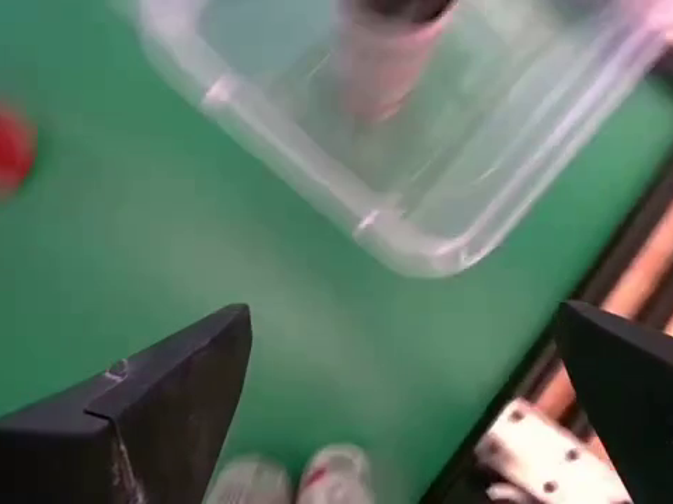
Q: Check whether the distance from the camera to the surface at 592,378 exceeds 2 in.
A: Yes
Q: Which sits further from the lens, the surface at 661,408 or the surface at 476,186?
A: The surface at 476,186
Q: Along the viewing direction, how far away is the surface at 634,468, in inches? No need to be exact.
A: 3 in
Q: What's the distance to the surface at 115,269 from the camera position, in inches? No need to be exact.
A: 14 in
